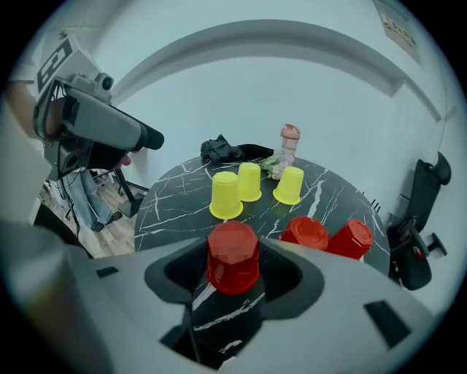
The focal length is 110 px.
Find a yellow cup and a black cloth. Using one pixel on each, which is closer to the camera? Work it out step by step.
Yellow cup: at (226, 205), depth ≈ 20.6 cm
Black cloth: at (217, 150), depth ≈ 45.8 cm
Depths: 20.6 < 45.8
Closer: yellow cup
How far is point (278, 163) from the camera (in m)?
0.348
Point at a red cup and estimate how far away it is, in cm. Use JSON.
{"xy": [305, 231], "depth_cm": 10.0}
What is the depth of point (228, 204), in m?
0.206
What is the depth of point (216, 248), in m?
0.099
